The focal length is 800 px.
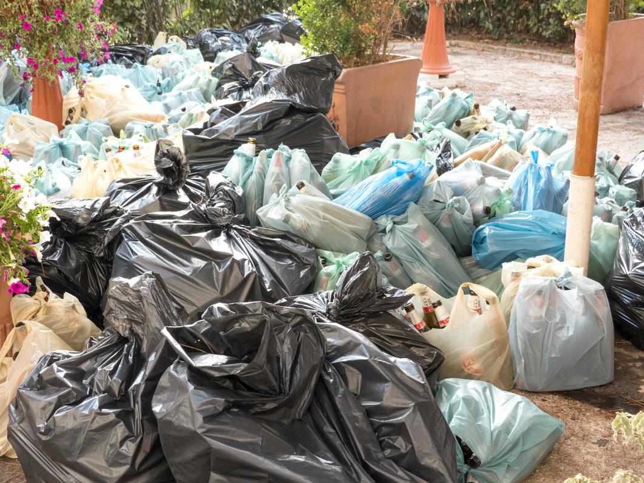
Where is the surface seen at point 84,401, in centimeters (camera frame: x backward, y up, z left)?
(-225, -46, 68)

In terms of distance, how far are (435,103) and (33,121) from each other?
284cm

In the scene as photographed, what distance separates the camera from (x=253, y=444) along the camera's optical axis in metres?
2.00

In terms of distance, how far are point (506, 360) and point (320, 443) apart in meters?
1.08

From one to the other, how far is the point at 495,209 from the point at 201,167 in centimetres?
161

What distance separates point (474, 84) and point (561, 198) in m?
4.85

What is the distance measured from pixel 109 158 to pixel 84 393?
197cm

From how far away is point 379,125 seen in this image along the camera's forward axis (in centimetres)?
528

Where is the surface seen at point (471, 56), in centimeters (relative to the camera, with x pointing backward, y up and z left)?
(-1036, 237, -191)

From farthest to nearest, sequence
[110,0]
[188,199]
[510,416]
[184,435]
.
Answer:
[110,0], [188,199], [510,416], [184,435]

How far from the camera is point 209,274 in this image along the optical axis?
120 inches

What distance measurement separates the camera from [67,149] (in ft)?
15.1

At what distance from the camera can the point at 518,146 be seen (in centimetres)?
503

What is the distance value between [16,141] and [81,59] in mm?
1056

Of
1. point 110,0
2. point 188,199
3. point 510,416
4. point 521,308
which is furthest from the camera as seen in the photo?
point 110,0

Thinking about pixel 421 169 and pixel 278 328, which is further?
pixel 421 169

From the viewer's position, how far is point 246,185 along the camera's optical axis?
378 cm

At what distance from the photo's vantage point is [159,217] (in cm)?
326

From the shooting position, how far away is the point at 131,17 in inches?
341

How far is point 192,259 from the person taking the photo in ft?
10.1

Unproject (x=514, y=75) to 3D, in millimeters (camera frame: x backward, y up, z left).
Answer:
(-9051, 1856, -2153)

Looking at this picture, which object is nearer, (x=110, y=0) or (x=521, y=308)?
(x=521, y=308)

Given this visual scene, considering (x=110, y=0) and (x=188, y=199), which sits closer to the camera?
(x=188, y=199)
